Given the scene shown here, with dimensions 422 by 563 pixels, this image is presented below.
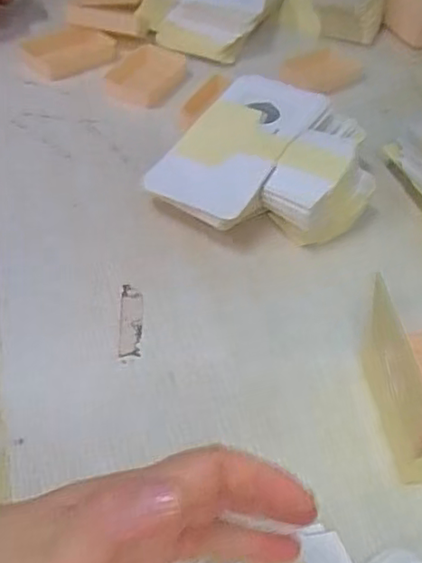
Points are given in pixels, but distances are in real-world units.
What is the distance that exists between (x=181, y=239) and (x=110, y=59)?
309mm

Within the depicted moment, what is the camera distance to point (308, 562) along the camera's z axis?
0.347 metres

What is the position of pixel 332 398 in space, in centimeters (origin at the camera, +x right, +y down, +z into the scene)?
(8.4, 8.1, 43.7)

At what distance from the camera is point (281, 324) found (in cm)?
47.6

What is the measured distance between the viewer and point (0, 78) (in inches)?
28.00

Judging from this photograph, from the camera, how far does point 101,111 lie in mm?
664

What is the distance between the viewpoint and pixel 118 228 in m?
0.541

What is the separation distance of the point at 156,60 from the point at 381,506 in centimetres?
54.3

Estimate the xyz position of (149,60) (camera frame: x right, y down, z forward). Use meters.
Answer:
(-0.073, -0.263, 0.721)

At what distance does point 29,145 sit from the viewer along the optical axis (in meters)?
0.618

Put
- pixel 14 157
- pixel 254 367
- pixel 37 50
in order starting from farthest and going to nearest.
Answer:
1. pixel 37 50
2. pixel 14 157
3. pixel 254 367

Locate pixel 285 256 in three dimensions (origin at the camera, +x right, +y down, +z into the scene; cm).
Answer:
(6.3, -2.2, 52.4)

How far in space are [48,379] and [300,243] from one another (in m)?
0.235

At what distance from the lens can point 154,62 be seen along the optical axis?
0.718 metres

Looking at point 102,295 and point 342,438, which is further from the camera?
point 102,295

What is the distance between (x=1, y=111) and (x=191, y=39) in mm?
250

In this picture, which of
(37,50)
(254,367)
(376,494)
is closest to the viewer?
(376,494)

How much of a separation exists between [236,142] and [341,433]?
27.0 centimetres

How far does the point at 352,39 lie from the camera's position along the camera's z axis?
81.0cm

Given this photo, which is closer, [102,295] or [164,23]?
[102,295]

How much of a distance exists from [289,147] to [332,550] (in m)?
0.318

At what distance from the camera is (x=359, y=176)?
20.56 inches

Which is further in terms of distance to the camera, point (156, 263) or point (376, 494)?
point (156, 263)
